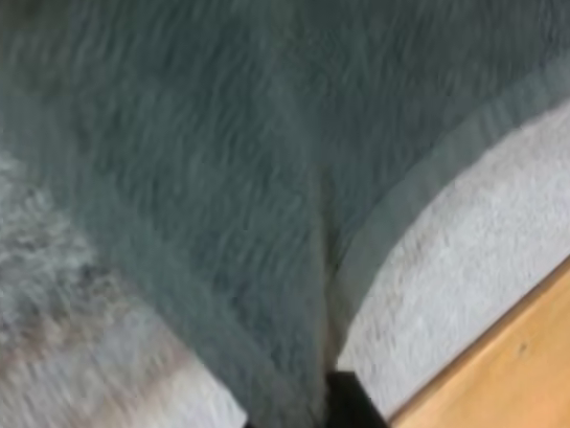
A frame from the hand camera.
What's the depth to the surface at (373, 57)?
12.1cm.
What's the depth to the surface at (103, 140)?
9.5cm.
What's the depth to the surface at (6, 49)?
8.5cm.
